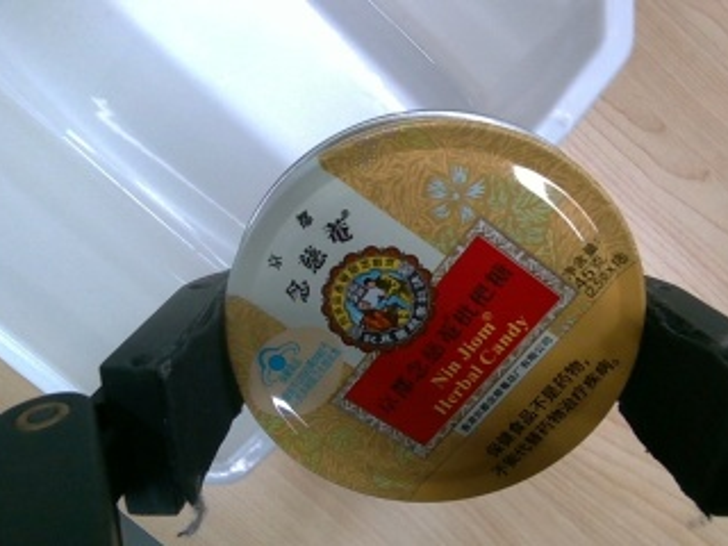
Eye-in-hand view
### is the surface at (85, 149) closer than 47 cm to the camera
Yes.

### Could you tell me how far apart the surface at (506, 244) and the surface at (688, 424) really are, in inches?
1.5 in.

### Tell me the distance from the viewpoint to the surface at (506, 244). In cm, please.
7.0 cm.

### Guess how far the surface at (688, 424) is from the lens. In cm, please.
7.0 cm.

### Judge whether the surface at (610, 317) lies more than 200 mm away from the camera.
No.

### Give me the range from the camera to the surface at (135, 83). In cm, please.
24.4 cm.

